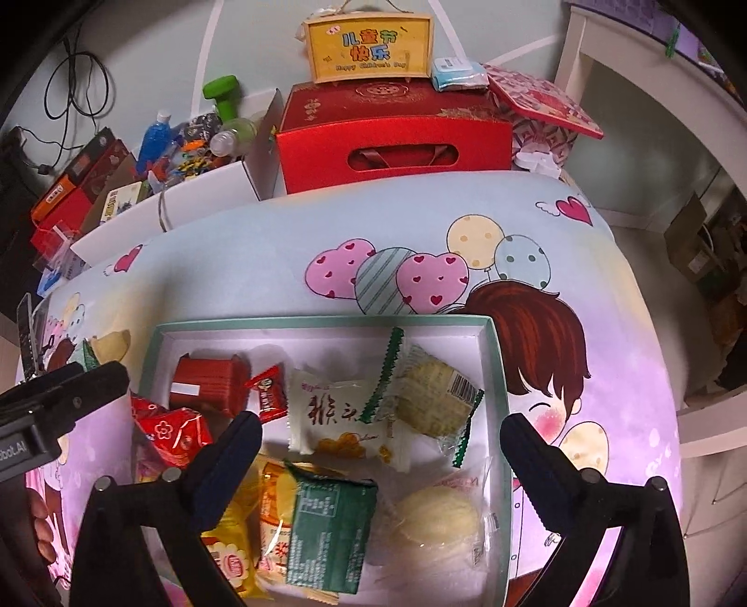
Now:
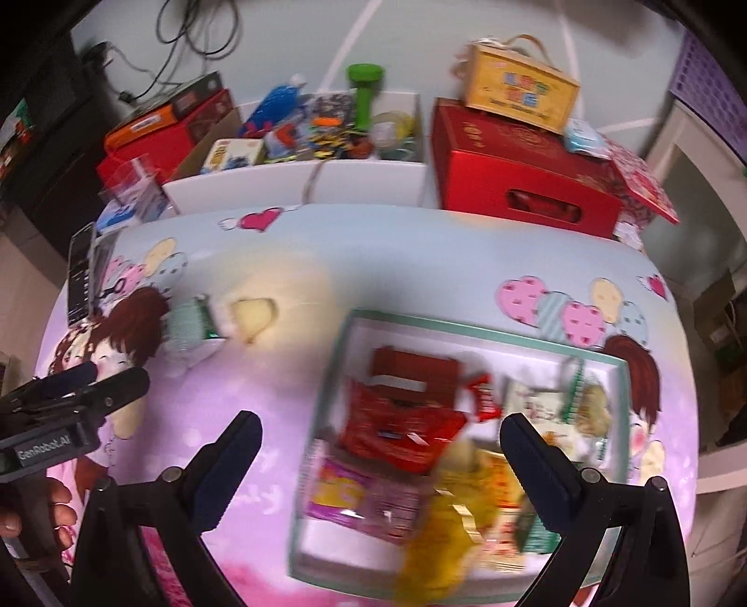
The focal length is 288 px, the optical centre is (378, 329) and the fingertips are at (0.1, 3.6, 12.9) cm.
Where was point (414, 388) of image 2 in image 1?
[194, 392]
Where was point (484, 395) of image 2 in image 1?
[263, 392]
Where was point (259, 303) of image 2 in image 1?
[114, 336]
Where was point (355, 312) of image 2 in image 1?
[158, 329]
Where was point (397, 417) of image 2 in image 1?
[153, 424]
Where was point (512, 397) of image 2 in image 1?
[296, 391]
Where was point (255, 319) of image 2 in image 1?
[110, 350]
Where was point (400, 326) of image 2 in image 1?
[195, 332]
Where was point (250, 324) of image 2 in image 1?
[107, 355]
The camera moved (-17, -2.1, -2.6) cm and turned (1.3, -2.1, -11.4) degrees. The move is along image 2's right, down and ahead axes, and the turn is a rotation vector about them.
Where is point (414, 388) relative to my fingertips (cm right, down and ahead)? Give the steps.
Same point in image 1: (194, 392)
Lens distortion: too large to triangulate
Depth by eye ≈ 21.4 cm
Right of the camera ≈ 2.8 cm
Down from the camera ≈ 4.5 cm
From the fingertips = (right, down, depth) - fingertips = (2.8, 4.5, 21.4) - (0.1, 3.6, 12.9) = (2.7, 0.9, 8.5) cm
Would the fingertips close on that exact spot? no
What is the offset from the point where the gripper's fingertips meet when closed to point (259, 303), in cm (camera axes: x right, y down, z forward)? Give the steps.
Same point in image 1: (114, 336)
Lens distortion: too large to triangulate
Depth by eye ≈ 25.7 cm
Right of the camera ≈ -11.3 cm
Down from the camera ≈ -2.4 cm
From the fingertips = (right, down, depth) - fingertips = (-11.3, -2.4, 25.7) - (0.1, 3.6, 12.9) = (-11.4, -6.0, 12.8) cm
Would the fingertips close on that exact spot? no
